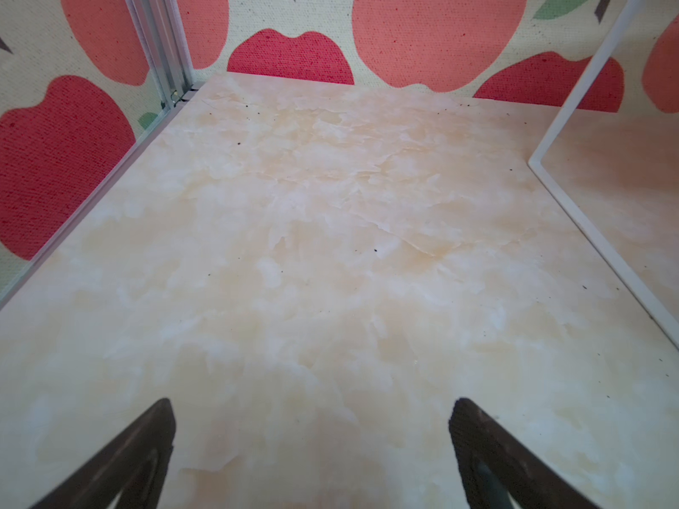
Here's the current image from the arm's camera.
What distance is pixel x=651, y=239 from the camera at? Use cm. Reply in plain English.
The depth is 25.0 cm.

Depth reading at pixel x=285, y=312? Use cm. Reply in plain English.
Estimated at 18.0 cm.

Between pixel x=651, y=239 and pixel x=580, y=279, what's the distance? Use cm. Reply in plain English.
Roughly 8.7 cm in a straight line.

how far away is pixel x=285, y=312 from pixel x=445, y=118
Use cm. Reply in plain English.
It's about 29.0 cm.

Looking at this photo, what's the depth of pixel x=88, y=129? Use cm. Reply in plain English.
I'd say 27.0 cm.

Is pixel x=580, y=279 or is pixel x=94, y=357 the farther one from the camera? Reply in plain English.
Pixel x=580, y=279 lies farther out.

